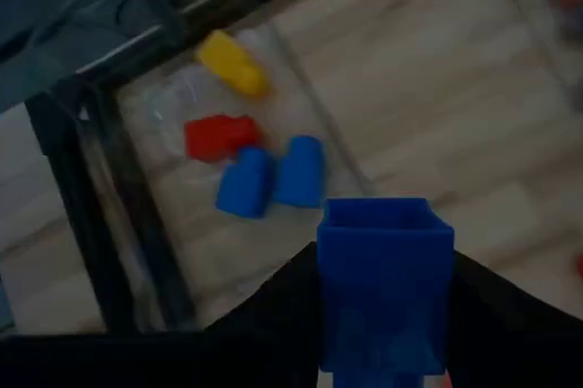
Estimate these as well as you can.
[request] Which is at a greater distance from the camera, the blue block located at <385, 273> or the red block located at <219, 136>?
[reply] The red block
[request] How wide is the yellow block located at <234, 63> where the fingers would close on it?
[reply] 3.2 centimetres
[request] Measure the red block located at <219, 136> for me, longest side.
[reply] 6.5 centimetres
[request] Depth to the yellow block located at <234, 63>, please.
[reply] 30.7 centimetres
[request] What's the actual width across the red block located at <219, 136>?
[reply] 3.7 centimetres
